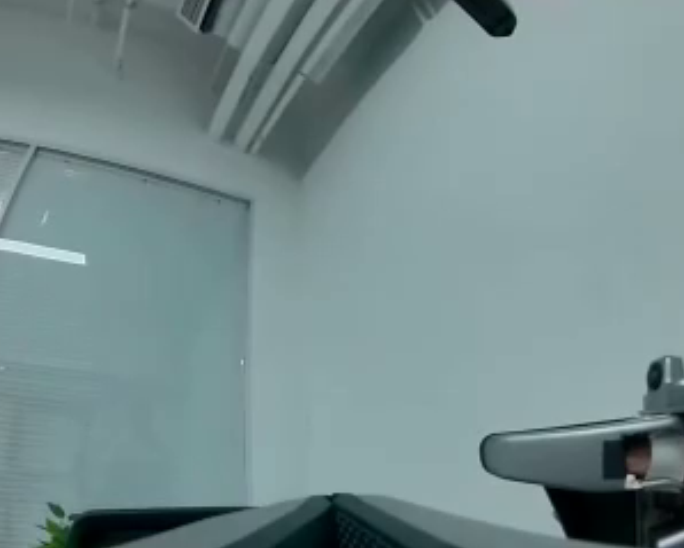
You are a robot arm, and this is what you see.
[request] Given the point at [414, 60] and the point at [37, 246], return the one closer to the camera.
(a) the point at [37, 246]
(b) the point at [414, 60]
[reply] a
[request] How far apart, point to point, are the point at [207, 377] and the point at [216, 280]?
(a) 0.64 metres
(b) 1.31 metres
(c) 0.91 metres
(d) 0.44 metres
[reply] d
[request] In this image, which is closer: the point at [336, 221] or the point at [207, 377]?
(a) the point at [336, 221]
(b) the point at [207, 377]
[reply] b
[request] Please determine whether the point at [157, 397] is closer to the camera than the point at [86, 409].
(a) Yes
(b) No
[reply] b
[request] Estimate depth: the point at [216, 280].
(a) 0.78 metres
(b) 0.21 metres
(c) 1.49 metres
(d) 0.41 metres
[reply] c
